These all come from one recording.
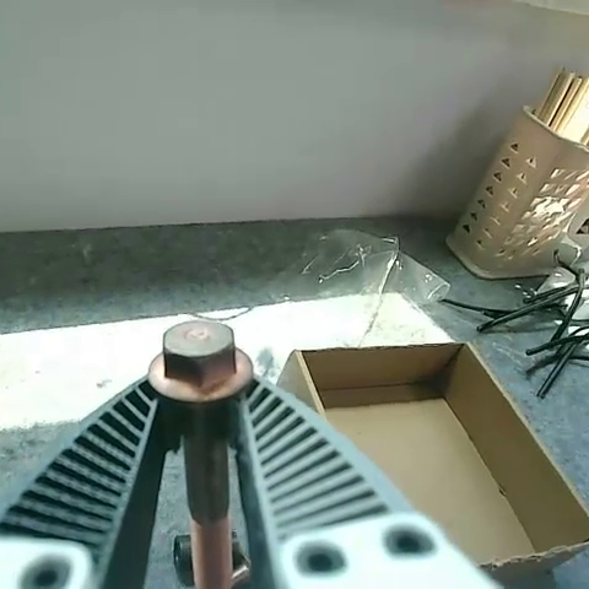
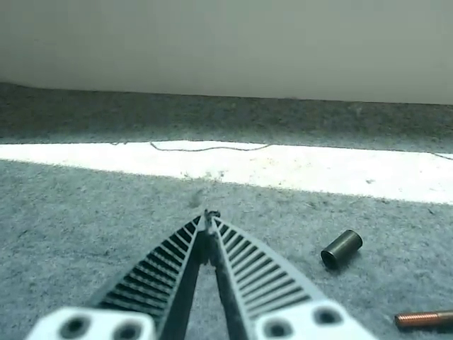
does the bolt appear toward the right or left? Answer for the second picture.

Right

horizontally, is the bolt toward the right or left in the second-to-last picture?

Left

